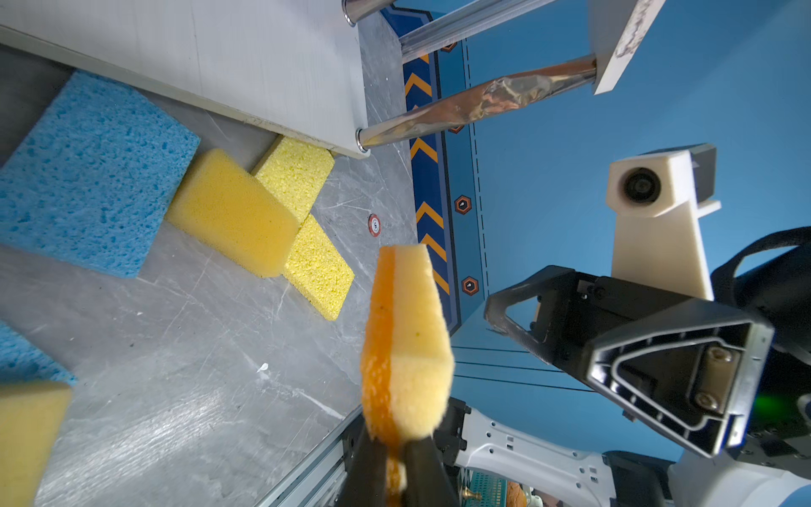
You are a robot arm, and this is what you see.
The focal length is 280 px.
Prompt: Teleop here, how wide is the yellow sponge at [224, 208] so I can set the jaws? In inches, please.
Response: 2.8

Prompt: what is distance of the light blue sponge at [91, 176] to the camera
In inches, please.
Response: 7.3

